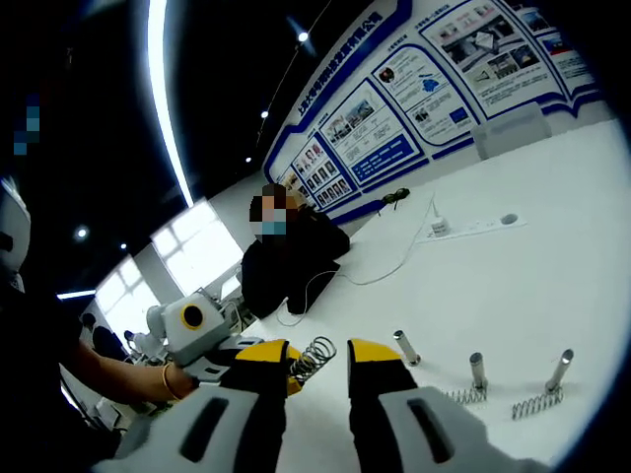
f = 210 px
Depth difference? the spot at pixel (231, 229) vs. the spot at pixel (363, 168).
~1.86 m
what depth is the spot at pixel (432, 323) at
~0.24 m
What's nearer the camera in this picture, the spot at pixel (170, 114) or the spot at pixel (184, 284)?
the spot at pixel (170, 114)
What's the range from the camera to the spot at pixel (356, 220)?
~3.51 m
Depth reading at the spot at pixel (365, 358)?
~0.09 m
